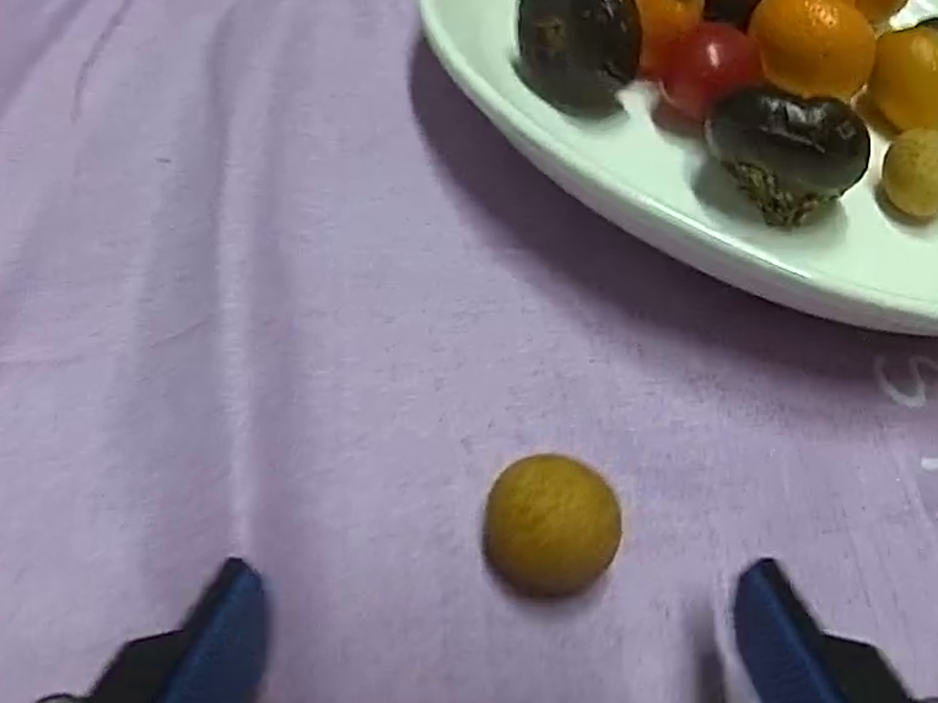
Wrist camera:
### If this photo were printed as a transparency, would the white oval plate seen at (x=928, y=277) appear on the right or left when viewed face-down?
left

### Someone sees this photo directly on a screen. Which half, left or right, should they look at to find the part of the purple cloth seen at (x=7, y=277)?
left

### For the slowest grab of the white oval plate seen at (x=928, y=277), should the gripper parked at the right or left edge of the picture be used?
left

